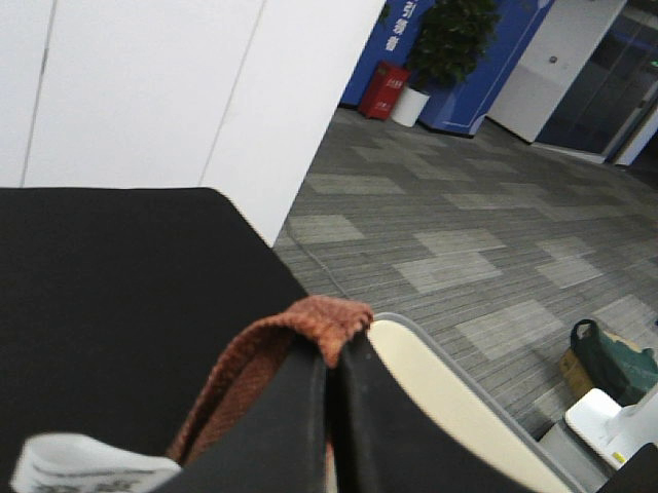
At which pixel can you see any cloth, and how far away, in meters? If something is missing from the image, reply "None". (308, 323), 0.1 metres
